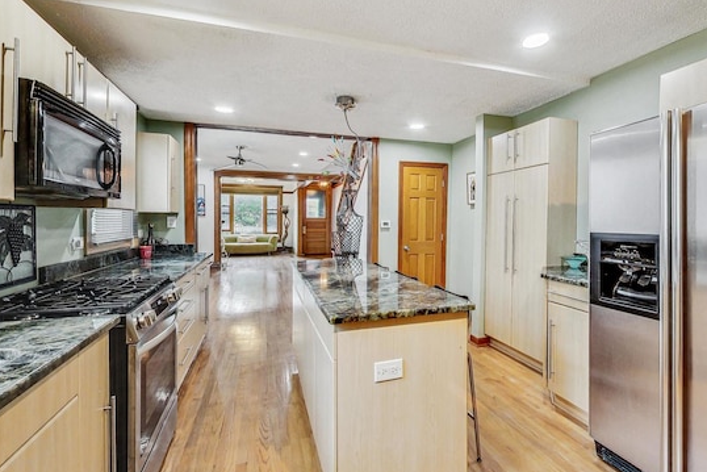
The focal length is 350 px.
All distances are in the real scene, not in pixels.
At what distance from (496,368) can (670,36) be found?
268 centimetres

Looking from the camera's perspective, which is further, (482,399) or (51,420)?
(482,399)

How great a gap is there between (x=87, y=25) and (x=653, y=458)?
3.68 meters

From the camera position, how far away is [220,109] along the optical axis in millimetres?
3530

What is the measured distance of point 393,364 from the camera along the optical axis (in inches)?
57.1

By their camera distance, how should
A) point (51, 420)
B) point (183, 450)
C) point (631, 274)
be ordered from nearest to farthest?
point (51, 420) → point (631, 274) → point (183, 450)

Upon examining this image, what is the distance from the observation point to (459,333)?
5.03ft

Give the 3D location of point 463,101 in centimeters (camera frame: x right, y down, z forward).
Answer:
(103, -124, 315)

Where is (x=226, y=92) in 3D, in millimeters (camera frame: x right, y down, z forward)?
(-1085, -1237, 3051)

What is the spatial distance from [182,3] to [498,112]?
9.35 ft

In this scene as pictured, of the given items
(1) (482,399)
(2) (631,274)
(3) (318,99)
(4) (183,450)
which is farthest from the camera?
(3) (318,99)

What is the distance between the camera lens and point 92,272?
101 inches

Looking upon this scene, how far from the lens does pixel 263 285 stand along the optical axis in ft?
21.8

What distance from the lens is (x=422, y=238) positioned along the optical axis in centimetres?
470

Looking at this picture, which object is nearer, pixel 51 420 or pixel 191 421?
pixel 51 420

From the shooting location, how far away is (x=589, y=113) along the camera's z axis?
8.90 ft

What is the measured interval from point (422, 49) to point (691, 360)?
2.25 meters

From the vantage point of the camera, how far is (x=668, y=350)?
1455 mm

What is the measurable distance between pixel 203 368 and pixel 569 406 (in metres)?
2.87

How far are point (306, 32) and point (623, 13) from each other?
5.90 ft

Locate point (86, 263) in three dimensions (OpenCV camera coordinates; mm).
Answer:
(-1860, 194, 2523)

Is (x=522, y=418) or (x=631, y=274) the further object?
(x=522, y=418)

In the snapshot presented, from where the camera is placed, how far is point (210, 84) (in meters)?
2.88
